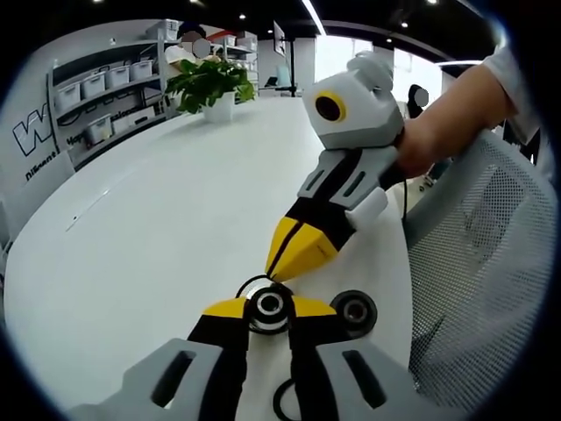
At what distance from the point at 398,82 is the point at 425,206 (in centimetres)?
565.5

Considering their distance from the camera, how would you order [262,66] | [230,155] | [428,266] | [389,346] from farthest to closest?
1. [262,66]
2. [230,155]
3. [428,266]
4. [389,346]

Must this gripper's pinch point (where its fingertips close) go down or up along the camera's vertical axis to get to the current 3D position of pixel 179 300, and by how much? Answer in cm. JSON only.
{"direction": "down", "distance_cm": 2.3}

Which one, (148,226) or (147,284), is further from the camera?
(148,226)

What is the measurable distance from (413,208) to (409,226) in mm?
28

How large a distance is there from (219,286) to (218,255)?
37mm

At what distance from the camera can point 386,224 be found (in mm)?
217

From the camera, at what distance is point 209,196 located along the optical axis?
0.876 ft

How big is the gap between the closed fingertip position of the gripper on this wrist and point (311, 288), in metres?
0.051

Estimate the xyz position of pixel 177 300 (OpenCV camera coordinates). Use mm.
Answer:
(-91, 82, 141)

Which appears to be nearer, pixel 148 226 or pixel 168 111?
pixel 148 226

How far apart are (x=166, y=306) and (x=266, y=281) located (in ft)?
0.325

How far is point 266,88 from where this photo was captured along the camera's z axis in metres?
1.679

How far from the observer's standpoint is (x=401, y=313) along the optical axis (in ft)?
0.409

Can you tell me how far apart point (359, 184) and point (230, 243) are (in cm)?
14.4

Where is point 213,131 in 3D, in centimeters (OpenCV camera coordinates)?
(-21.7, -28.2, 57.4)

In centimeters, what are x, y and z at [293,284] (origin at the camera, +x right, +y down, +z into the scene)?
(1.6, 6.6, 16.0)

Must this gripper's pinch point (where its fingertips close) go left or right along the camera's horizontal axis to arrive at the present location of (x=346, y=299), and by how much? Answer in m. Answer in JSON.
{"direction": "right", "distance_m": 0.052}

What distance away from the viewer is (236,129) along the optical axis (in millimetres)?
569

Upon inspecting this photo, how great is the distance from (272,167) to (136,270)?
27.4 cm

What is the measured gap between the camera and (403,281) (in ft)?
0.492

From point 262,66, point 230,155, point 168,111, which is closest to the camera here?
point 230,155

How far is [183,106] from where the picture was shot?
1.925 ft

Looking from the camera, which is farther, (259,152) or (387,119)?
(259,152)

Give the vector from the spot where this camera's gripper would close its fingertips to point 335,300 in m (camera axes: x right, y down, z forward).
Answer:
(0.043, 0.010, 0.012)

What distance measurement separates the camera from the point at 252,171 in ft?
1.064

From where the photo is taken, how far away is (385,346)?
10.4 centimetres
